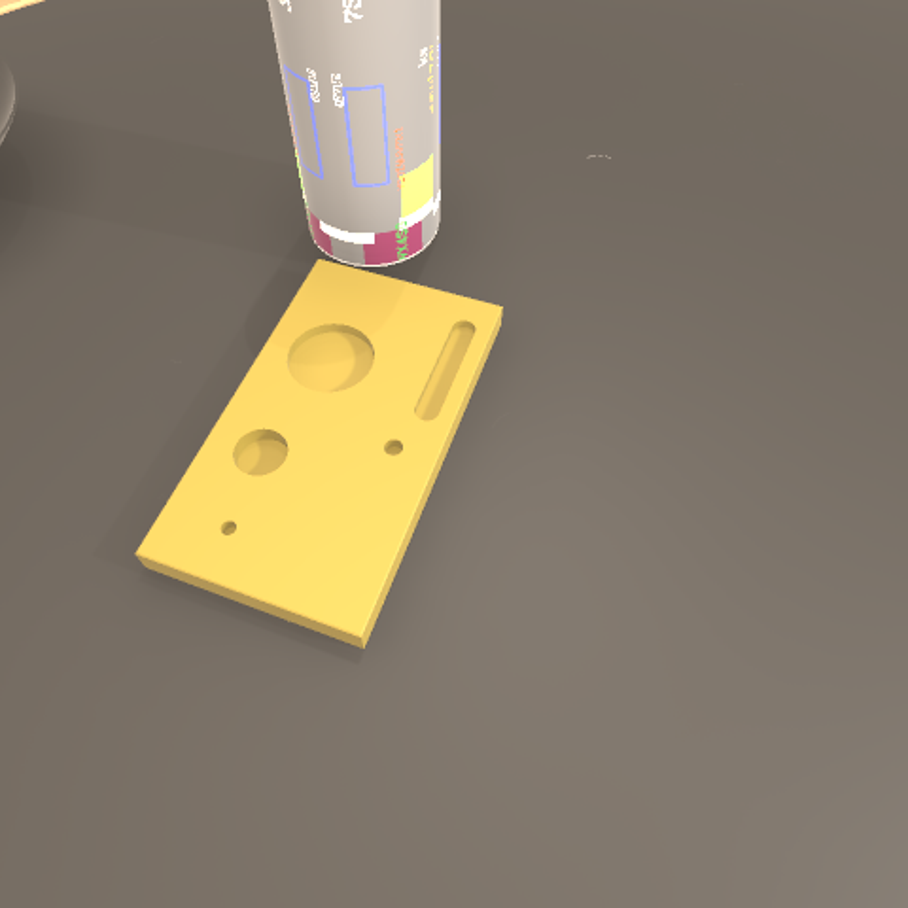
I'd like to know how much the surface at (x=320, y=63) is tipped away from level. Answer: 90°
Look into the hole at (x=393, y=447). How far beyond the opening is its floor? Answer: 0.4 cm
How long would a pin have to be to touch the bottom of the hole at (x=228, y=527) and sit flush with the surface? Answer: 0.4 cm
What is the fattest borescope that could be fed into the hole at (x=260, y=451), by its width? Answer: 1.8 cm
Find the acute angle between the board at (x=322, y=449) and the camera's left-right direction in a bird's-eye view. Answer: 71°
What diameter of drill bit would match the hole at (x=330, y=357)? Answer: 3.1 cm
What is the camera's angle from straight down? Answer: 32°
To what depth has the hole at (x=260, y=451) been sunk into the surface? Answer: 0.6 cm
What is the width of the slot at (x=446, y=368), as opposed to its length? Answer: 0.8 cm
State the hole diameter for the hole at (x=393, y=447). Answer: 0.6 cm
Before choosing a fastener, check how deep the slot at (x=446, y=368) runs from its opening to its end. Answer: 0.3 cm
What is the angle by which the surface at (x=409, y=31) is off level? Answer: 90°
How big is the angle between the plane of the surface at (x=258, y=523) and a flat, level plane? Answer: 0°
